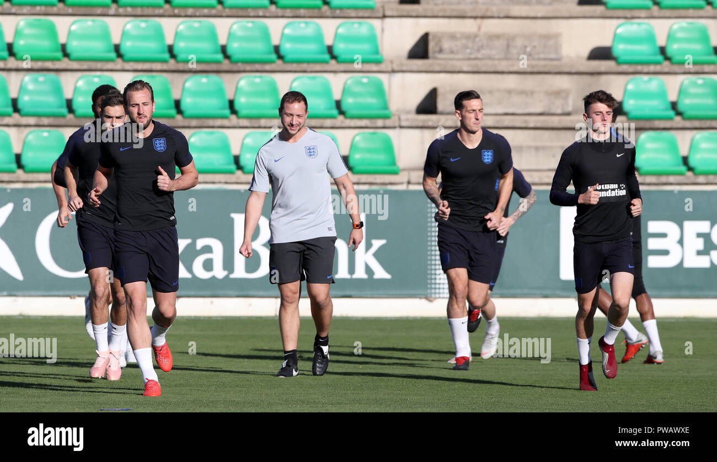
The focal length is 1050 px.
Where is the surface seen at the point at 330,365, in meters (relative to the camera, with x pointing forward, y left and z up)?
(10.18, 0.27, -1.30)

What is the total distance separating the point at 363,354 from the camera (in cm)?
1123

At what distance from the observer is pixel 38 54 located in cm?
1911

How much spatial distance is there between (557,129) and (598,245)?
11120mm

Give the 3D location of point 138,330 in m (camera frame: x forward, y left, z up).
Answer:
(7.60, 1.59, -0.72)

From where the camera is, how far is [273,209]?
9156mm

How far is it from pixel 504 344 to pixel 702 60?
10049 millimetres

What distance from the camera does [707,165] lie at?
18.3 meters

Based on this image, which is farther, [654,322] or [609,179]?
[654,322]

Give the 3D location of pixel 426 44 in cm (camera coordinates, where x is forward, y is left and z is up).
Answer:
(1995, -129, 353)

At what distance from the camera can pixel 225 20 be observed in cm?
2011

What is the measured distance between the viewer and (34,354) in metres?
10.8

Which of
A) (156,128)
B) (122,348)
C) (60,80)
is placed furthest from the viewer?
(60,80)

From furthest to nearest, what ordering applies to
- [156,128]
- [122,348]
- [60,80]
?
1. [60,80]
2. [122,348]
3. [156,128]

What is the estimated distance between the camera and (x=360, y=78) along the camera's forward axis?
1903 cm

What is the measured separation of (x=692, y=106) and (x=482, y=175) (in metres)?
10.9

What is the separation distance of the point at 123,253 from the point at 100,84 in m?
11.5

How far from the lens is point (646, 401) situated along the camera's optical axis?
25.1 ft

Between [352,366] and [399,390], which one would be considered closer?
[399,390]

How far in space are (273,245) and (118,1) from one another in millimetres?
12291

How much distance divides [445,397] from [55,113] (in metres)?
12.3

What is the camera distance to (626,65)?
19641mm

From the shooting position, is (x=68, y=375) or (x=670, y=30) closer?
(x=68, y=375)
